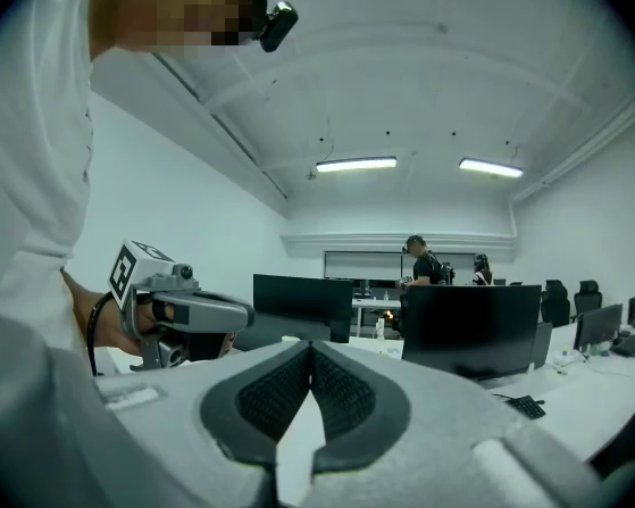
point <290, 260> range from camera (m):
4.19
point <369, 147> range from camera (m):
2.69
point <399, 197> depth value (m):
3.64
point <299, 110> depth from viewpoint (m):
2.07
